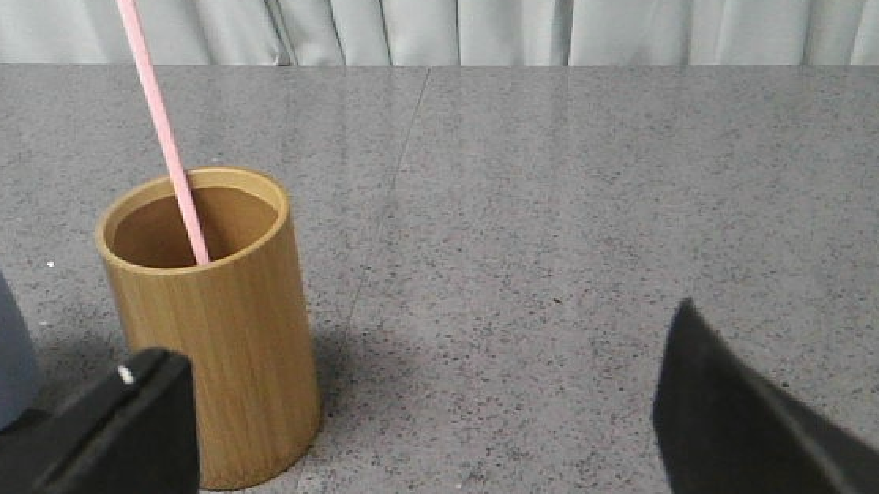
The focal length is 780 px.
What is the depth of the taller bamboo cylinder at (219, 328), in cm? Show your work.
True span ~ 7.5 cm
Opposite edges: (135, 350), (306, 307)
Apparent span = sqrt((306 - 135)**2 + (350 - 307)**2) = 176 px
Depth = focal length * true span / apparent span = 780 * 7.5 / 176 = 33.2 cm
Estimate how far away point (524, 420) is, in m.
0.393
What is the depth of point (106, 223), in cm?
33.4
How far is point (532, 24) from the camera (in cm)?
76.7
